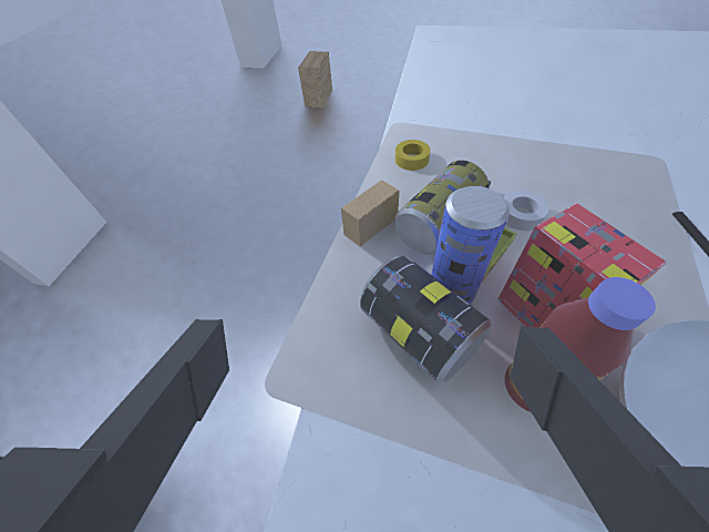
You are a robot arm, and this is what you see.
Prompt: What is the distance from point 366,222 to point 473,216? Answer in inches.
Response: about 6.4 inches

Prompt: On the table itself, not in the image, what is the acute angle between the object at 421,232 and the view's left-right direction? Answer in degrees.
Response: about 49 deg

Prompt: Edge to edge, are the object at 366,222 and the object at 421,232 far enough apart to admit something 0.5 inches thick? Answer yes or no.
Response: yes

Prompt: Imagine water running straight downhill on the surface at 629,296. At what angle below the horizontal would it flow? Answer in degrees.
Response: about 0 deg

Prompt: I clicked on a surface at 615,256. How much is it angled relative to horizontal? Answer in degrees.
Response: about 0 deg

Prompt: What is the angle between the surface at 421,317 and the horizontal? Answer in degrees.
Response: about 29 deg

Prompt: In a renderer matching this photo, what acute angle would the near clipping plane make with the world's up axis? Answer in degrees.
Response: about 52 deg

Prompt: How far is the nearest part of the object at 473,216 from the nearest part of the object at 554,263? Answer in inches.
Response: about 0.9 inches

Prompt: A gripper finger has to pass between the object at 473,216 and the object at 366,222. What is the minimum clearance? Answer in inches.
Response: about 3.8 inches

